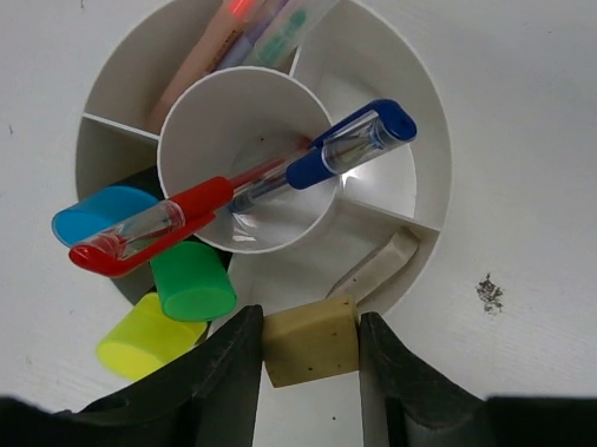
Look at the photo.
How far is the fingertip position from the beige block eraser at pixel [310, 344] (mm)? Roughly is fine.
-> 13 millimetres
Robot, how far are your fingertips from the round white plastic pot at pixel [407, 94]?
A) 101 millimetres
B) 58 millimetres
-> A
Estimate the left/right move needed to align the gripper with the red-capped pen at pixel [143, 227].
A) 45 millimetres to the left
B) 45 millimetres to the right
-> A
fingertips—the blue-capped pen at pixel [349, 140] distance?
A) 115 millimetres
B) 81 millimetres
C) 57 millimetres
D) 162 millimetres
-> C
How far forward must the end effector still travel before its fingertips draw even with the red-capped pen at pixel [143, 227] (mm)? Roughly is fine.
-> 7 millimetres
